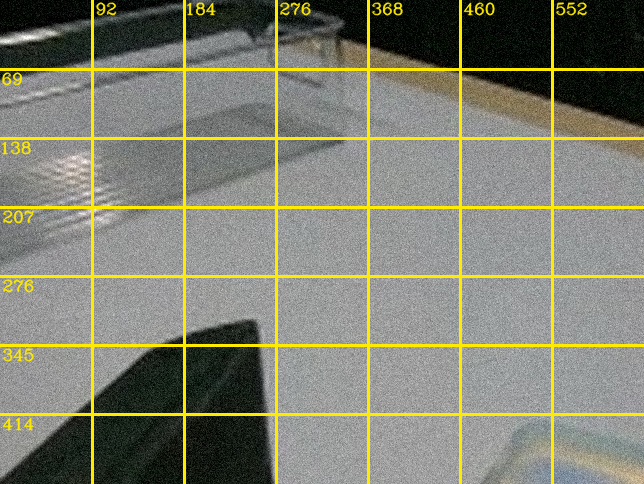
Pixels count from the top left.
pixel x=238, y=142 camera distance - 0.554 m
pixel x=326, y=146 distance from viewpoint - 0.554 m
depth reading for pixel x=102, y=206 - 0.492 m
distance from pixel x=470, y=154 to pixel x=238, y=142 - 0.139 m
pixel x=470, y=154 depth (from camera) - 0.533 m
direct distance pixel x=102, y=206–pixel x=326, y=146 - 0.137 m
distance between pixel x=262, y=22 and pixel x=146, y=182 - 0.138 m
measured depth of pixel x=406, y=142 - 0.554 m
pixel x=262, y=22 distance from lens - 0.579 m
